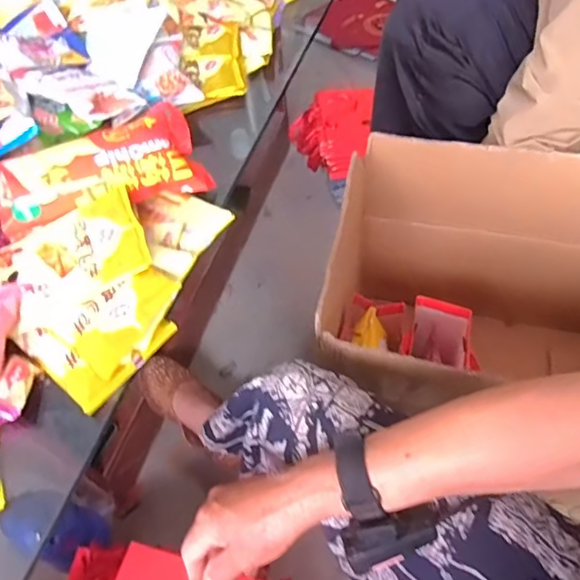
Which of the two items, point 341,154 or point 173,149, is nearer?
point 173,149

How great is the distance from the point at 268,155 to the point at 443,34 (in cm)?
54.9

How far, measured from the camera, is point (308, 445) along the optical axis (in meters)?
0.429

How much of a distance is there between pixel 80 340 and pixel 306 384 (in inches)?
8.15

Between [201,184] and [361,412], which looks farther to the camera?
[201,184]

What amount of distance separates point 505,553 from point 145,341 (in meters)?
0.341

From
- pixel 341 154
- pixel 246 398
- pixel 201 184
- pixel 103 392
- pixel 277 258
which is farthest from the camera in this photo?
pixel 277 258

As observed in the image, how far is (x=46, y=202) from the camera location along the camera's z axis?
509mm

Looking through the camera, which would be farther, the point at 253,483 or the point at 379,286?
the point at 379,286

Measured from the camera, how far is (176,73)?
62.6 cm

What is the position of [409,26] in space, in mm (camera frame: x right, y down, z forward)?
(171, -376, 733)

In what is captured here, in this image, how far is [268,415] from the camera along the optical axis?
0.456m

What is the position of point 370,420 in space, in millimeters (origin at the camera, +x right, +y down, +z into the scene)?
(69, 111, 431)

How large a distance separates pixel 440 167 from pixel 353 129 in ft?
0.963

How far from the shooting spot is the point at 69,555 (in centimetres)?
73.6

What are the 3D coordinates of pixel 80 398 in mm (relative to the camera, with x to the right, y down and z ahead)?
(-184, 95, 449)

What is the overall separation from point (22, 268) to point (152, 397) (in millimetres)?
383

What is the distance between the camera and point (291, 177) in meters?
1.228

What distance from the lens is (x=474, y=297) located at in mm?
1005

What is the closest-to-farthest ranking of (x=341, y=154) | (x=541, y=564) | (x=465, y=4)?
(x=541, y=564) < (x=465, y=4) < (x=341, y=154)

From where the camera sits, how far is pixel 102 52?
0.617 metres

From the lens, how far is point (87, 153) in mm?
513

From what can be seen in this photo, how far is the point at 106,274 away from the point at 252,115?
73.1 centimetres
